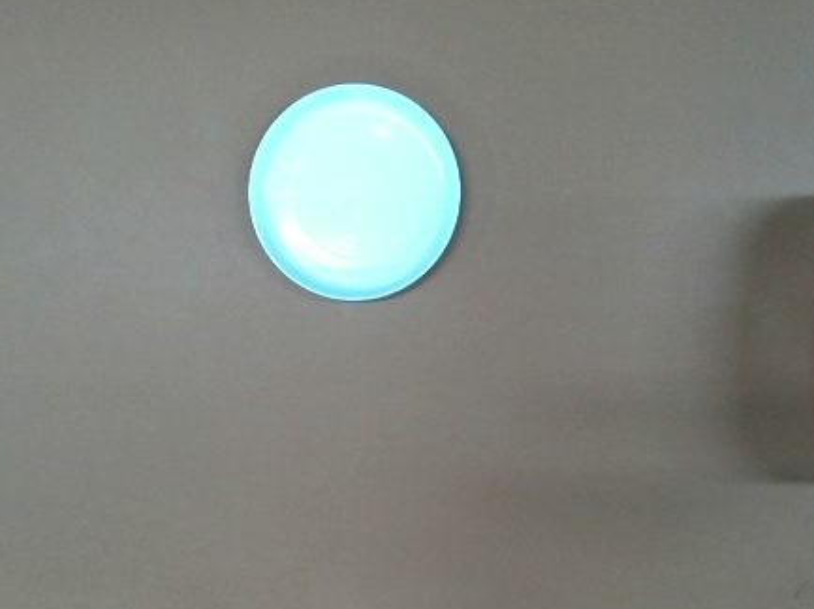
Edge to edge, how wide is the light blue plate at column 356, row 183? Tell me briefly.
I'd estimate 0.185 metres.
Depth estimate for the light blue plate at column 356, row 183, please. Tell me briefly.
I'd say 0.646 metres.
